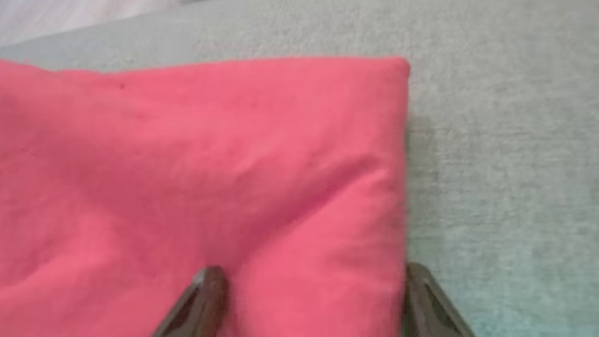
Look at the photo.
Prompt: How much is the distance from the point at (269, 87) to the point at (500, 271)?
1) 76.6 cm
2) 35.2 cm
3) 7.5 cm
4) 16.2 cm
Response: 3) 7.5 cm

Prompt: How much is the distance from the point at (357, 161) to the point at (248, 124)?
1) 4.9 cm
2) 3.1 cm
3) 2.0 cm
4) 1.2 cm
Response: 2) 3.1 cm

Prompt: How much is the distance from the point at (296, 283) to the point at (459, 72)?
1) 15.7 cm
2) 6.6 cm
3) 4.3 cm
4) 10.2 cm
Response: 4) 10.2 cm

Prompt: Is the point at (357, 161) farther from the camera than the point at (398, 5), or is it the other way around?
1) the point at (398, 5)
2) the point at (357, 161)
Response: 1) the point at (398, 5)

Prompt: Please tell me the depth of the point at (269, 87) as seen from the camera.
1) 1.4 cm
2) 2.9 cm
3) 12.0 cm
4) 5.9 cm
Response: 3) 12.0 cm

